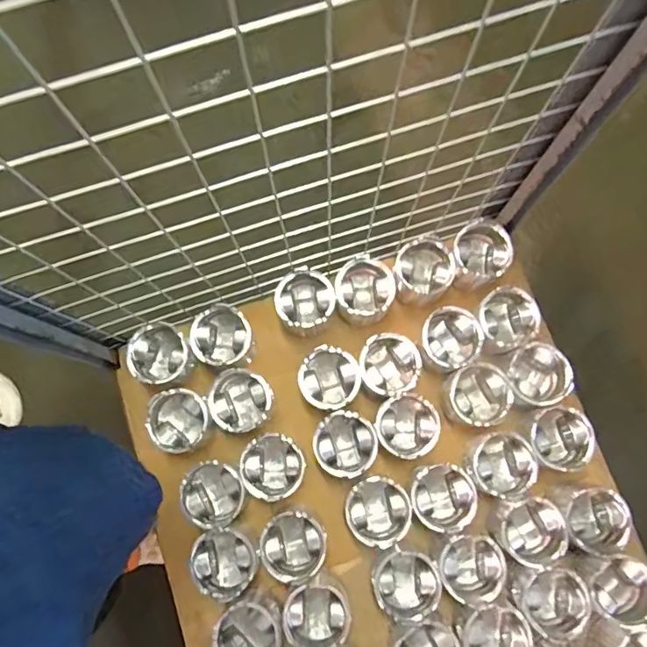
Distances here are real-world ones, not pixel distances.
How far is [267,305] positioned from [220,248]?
252mm

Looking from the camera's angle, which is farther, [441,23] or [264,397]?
[264,397]

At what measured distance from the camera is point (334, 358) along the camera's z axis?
812 mm

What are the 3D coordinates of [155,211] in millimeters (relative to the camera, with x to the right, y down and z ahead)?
(-161, -107, 494)

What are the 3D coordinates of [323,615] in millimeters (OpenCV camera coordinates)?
(-1, 422, 746)

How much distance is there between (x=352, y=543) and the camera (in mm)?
794

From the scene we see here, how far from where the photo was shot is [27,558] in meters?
0.394

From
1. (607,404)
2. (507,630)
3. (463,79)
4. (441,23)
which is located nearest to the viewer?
(441,23)

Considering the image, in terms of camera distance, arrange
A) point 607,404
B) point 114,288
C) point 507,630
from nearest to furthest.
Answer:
point 114,288, point 507,630, point 607,404

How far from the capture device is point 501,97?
0.496m

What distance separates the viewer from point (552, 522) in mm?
737

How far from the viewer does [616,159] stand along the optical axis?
1.351m

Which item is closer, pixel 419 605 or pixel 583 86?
pixel 583 86

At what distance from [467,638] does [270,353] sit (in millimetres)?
498

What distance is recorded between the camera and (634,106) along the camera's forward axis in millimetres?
1331

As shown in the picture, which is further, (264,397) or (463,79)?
(264,397)

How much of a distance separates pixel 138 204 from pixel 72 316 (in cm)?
27.9

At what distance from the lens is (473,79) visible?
456 millimetres

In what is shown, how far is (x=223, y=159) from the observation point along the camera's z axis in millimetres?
447

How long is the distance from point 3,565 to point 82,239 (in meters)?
0.287

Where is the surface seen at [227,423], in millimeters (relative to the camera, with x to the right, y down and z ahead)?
(-143, 149, 769)

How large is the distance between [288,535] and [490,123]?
607mm

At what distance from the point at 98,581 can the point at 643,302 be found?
1.207 m
